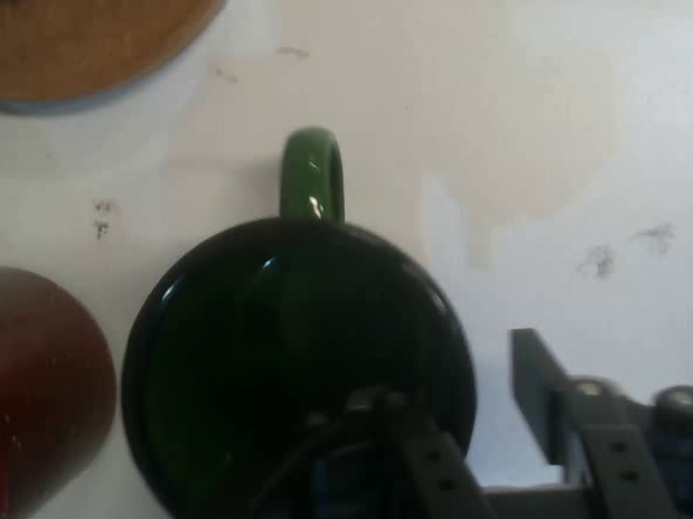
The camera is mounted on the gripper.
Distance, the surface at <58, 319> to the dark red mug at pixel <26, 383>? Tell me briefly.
Somewhere around 4.0 cm.
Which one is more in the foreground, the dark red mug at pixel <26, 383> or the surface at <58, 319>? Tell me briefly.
Closer: the dark red mug at pixel <26, 383>
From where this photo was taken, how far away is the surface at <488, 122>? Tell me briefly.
Roughly 24.7 cm.
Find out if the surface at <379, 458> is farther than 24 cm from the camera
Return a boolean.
false
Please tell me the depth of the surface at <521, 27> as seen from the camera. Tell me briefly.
Roughly 24.3 cm from the viewpoint.
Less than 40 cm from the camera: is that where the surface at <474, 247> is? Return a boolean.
true
